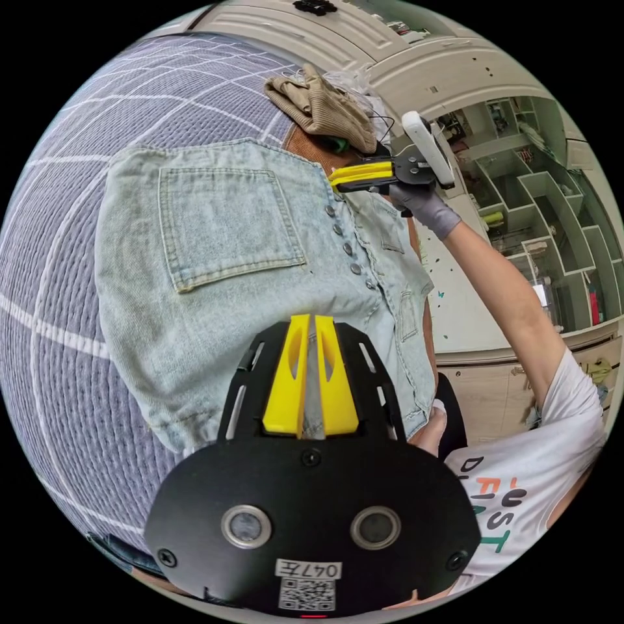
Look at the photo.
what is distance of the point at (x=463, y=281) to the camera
The point at (x=463, y=281) sits about 194.1cm away.
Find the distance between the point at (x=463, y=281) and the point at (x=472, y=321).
I get 54.3cm.
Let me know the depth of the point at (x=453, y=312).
About 206.9cm.
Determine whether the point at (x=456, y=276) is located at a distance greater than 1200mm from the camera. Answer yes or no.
Yes
